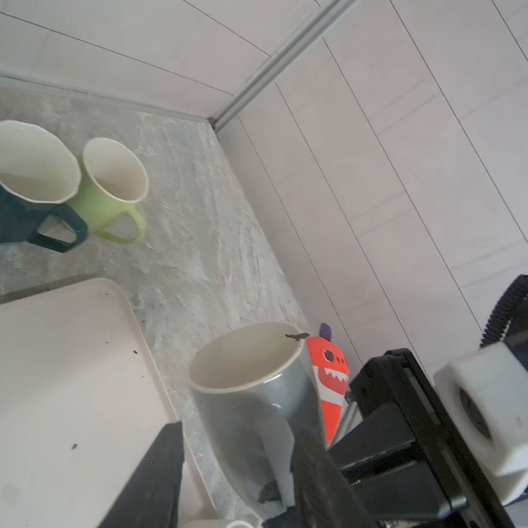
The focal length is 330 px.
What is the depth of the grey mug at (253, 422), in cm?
18.9
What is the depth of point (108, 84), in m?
0.600
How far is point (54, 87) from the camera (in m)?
0.518
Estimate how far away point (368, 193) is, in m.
0.741
